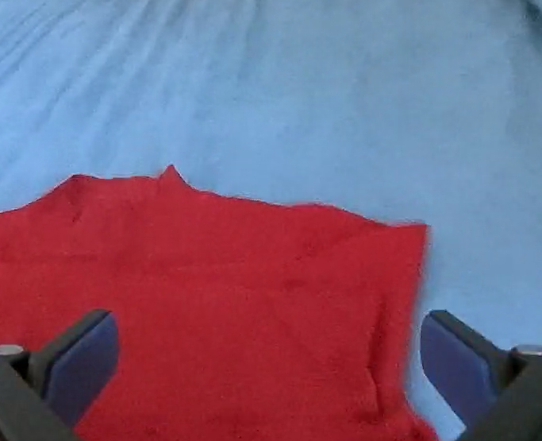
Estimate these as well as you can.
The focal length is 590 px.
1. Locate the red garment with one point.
(x=194, y=294)
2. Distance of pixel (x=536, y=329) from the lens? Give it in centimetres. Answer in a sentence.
The scene depth at pixel (x=536, y=329) is 32.5 centimeters.
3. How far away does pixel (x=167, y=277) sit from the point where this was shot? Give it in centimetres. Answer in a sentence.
From where the picture was taken, pixel (x=167, y=277) is about 40.9 centimeters away.
